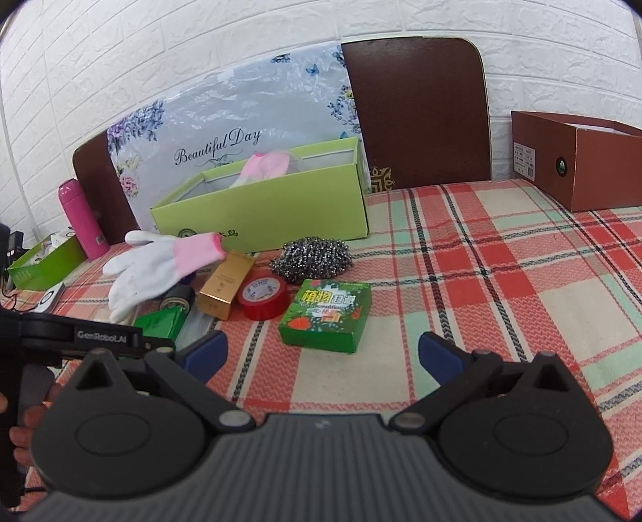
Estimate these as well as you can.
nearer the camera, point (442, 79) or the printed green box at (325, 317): The printed green box at (325, 317)
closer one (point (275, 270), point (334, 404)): Point (334, 404)
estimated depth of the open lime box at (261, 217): 34 cm
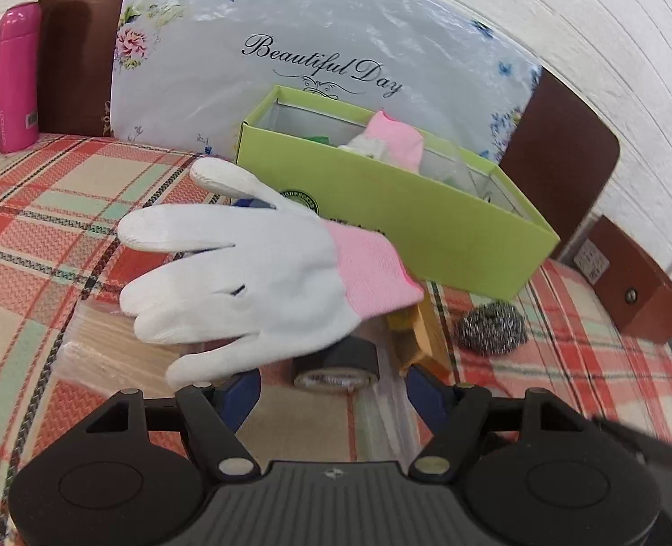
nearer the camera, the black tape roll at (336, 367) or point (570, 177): The black tape roll at (336, 367)
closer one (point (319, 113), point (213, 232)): Point (213, 232)
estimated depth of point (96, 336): 14 cm
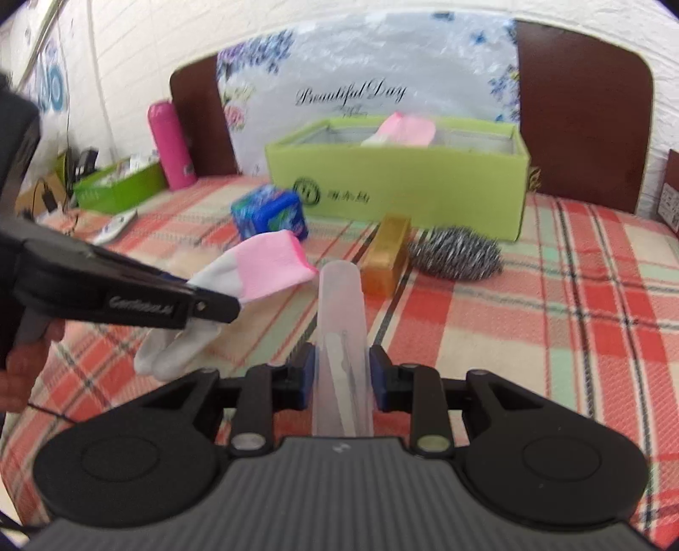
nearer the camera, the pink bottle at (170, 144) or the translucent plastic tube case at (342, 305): The translucent plastic tube case
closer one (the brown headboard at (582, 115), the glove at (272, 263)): The glove
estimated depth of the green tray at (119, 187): 50 cm
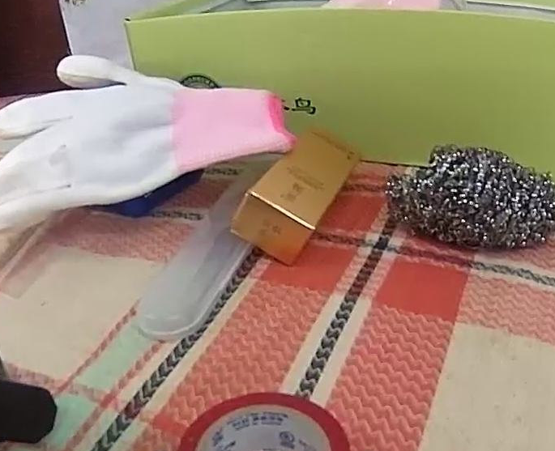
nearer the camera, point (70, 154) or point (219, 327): Point (219, 327)
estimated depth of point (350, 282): 25 cm
